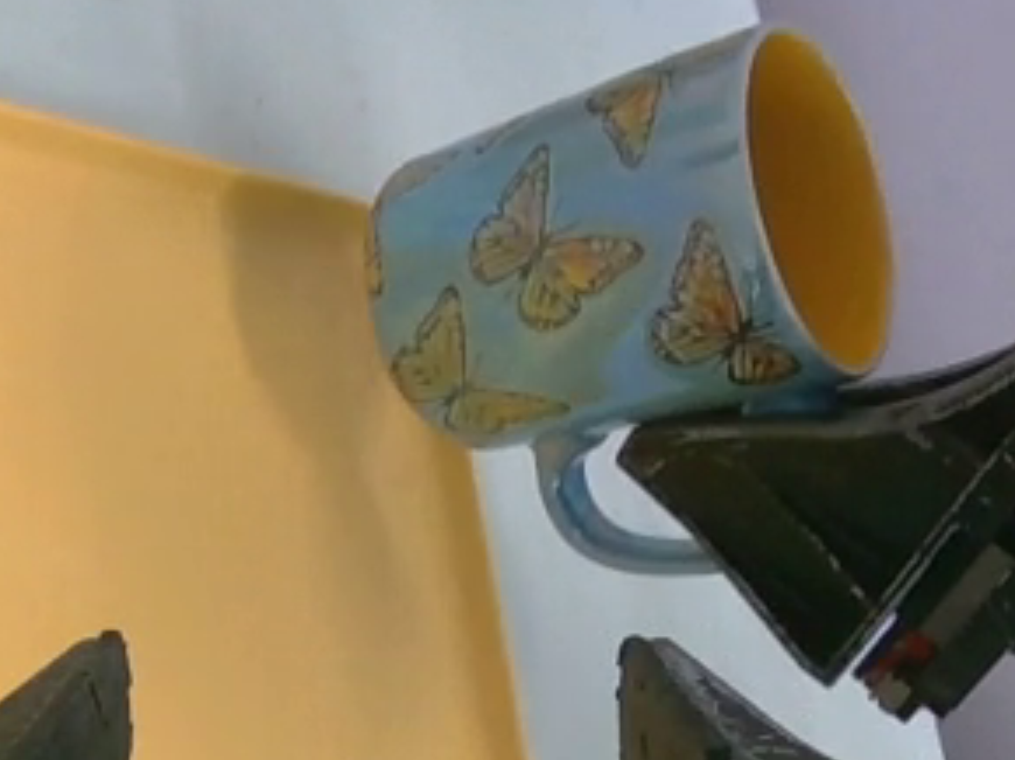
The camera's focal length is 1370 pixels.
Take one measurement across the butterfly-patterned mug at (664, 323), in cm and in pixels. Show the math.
Physical size ≈ 12.9 cm
Edges: (424, 419), (886, 236)
Apparent size = √((886 - 424)² + (419 - 236)²) = 497 px
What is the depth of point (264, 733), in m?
0.363
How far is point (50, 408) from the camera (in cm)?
33.2
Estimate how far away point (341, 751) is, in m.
0.383
